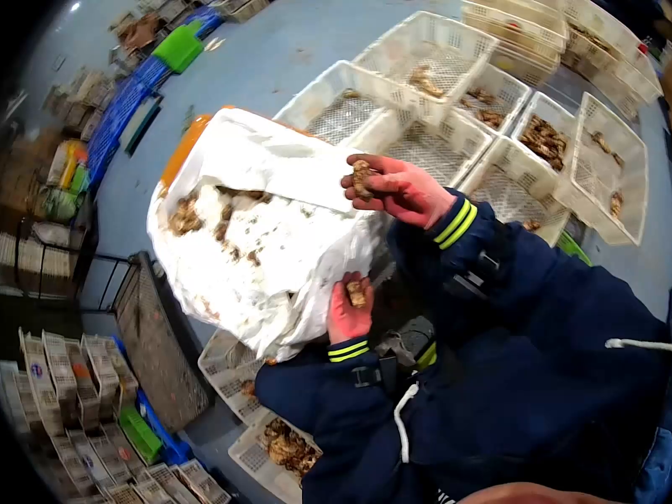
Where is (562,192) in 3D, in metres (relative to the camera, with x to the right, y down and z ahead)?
(0.693, -0.188, 0.553)

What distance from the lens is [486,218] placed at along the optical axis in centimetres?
28.7

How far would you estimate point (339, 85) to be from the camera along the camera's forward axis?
0.985 m

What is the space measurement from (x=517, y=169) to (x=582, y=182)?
269 millimetres

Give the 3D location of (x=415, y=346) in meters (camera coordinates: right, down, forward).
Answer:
(0.265, 0.327, 0.814)

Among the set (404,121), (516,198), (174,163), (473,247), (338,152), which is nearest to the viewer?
(473,247)

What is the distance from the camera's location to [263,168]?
582 millimetres

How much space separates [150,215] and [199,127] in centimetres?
29.2

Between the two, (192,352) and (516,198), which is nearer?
(516,198)

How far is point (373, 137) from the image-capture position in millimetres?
845

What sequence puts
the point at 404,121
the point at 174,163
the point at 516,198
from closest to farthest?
the point at 174,163
the point at 516,198
the point at 404,121

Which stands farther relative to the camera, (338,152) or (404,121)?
(404,121)

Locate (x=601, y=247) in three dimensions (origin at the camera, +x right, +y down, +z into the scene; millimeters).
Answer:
(1079, -18, 633)

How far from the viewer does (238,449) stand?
0.621m

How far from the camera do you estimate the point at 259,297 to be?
515 millimetres

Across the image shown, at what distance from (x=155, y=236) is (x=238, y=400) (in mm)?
682

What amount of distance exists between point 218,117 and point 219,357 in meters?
0.898

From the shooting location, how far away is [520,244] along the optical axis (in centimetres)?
27.6

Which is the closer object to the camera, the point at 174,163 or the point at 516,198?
the point at 174,163

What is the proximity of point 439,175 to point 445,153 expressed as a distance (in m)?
0.106

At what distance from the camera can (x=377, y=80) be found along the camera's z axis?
0.707 meters

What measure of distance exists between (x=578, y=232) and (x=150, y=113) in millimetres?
2878

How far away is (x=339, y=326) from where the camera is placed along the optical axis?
43.5cm
